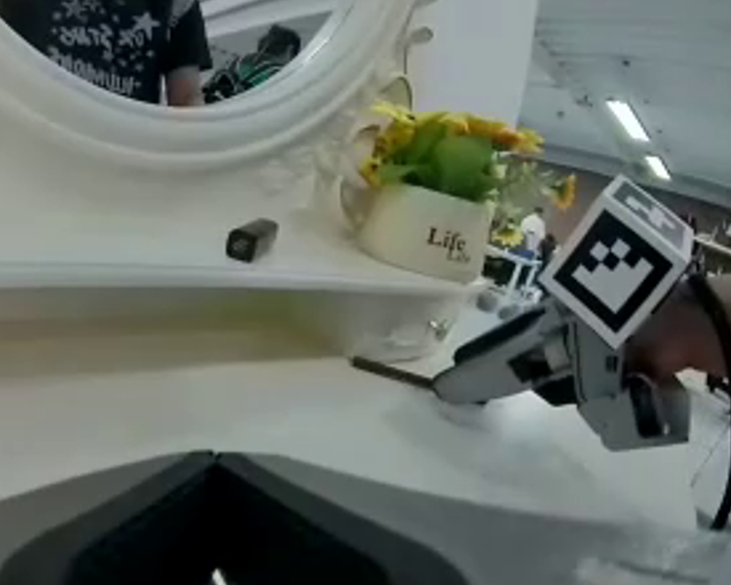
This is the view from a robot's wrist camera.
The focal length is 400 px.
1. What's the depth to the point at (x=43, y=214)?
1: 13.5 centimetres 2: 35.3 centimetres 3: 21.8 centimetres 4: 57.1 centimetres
3
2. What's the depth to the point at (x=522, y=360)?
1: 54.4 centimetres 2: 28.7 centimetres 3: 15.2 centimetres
2
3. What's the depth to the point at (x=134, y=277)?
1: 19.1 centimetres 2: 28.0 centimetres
1
